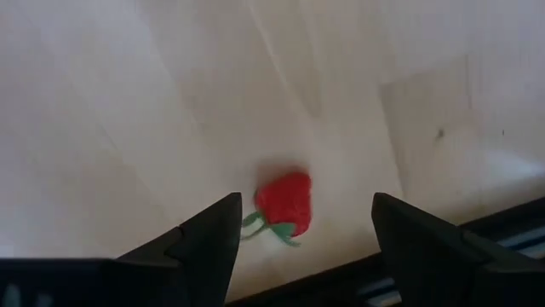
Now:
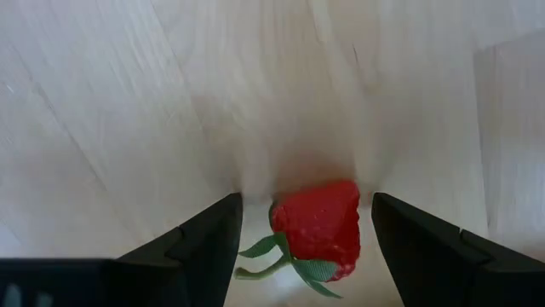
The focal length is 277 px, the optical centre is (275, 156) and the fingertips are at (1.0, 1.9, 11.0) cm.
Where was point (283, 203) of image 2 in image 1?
[263, 190]
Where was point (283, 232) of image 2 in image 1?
[263, 208]
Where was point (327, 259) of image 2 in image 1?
[289, 220]
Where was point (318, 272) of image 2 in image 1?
[285, 231]
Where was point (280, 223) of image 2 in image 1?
[261, 203]
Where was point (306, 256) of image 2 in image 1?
[277, 221]
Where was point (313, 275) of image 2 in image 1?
[283, 233]
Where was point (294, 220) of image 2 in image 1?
[269, 199]
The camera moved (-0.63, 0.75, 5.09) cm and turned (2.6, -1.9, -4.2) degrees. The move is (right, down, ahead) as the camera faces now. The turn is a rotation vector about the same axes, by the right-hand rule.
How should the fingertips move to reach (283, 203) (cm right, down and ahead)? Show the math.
Same point in image 1: (263, 190)
Lens distortion: small
With the camera's turn undone = (263, 190) rotated by (-2.6, 1.9, 4.2) degrees = (269, 202)
Parallax in x = 269 - 283 = -14 px
Pixels from centre = 269 - 275 = -6 px
Depth = (focal length * move right - pixels from centre * move ahead) / parallax = (277 * (-0.63) - (-6) * 5.09) / (-14) = (-174.51 - (-30.54)) / (-14) = -143.97 / (-14) = 10.3 cm
Right of the camera = (x - centre x) * depth / focal length = (283 - 275) * 10.3 / 277 = 0.3 cm
Down from the camera = (y - centre y) * depth / focal length = (203 - 156) * 10.3 / 277 = 1.7 cm
Offset = (right, down, depth) - fingertips = (0.3, 1.7, 10.3) - (1.0, 1.9, 11.0) = (-0.7, -0.2, -0.7) cm
Between the fingers? yes
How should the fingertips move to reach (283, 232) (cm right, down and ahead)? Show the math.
Same point in image 1: (263, 208)
Lens distortion: small
With the camera's turn undone = (263, 208) rotated by (-2.6, 1.9, 4.2) degrees = (268, 220)
Parallax in x = 268 - 283 = -15 px
Pixels from centre = 268 - 275 = -7 px
Depth = (focal length * move right - pixels from centre * move ahead) / parallax = (277 * (-0.63) - (-7) * 5.09) / (-15) = (-174.51 - (-35.63)) / (-15) = -138.88 / (-15) = 9.3 cm
Right of the camera = (x - centre x) * depth / focal length = (283 - 275) * 9.3 / 277 = 0.3 cm
Down from the camera = (y - centre y) * depth / focal length = (232 - 156) * 9.3 / 277 = 2.6 cm
Offset = (right, down, depth) - fingertips = (0.3, 2.6, 9.3) - (1.0, 1.9, 11.0) = (-0.7, 0.7, -1.7) cm
Between the fingers? yes
